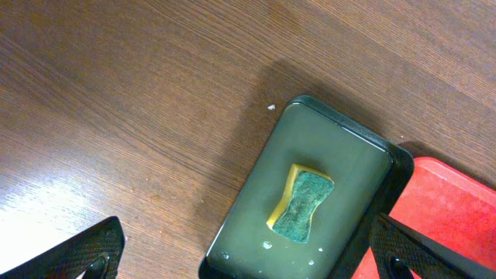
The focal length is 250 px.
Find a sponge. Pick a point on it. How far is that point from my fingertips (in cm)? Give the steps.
Where the fingertips would meet: pixel (246, 228), depth ≈ 9.5 cm
Sponge: pixel (308, 188), depth ≈ 32.4 cm
Forward = object depth - fingertip depth = 32.4 - 9.5 = 22.9 cm
Right of the fingertips ≈ 7.8 cm
Down from the fingertips ≈ 2.9 cm
Distance = sqrt(forward^2 + right^2 + down^2) = sqrt(22.9^2 + 7.8^2 + 2.9^2) = 24.4 cm
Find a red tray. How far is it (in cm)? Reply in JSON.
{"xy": [445, 206], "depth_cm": 37.0}
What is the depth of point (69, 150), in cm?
32.5
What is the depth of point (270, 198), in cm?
34.9
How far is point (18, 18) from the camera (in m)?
0.305
